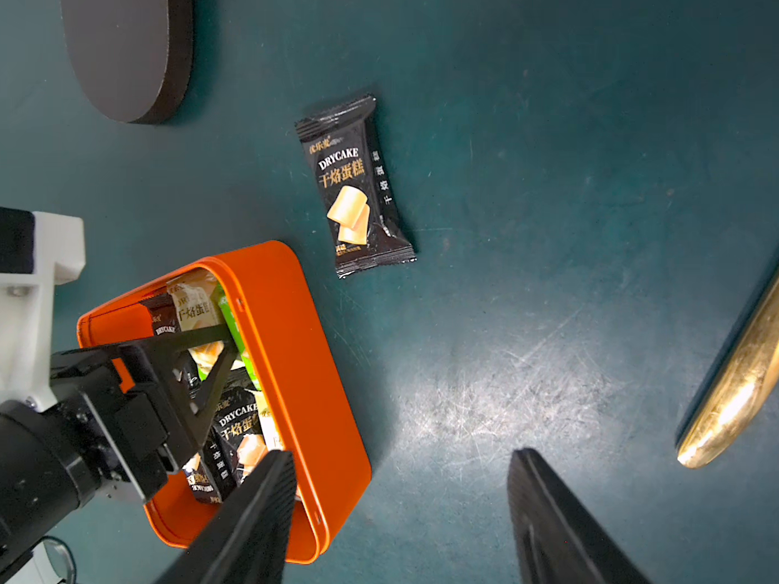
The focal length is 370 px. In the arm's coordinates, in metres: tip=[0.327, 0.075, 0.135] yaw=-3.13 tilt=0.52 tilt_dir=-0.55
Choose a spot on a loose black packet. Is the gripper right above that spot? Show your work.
Loose black packet: at (357, 181)
Going straight down, the gripper lands at: (497, 324)
Offset right in the picture ≈ -0.076 m
Offset up in the picture ≈ 0.071 m
Picture right, in the arm's axes = (cos(yaw), sin(yaw)) = (cos(-3.13), sin(-3.13)) = (-1.000, -0.012)
Picture up, in the arm's axes = (-sin(yaw), cos(yaw)) = (0.012, -1.000)
Move = offset right * picture right + offset up * picture up = -0.076 * (-1.000, -0.012) + 0.071 * (0.012, -1.000) = (0.077, -0.070) m
Target = tip + move = (0.327, 0.075) + (0.077, -0.070) = (0.404, 0.005) m
Length of the move = sqrt(0.077^2 + (-0.070)^2) = 0.104 m
Lined up (within 0.02 m)? 0.104 >= 0.02, so no
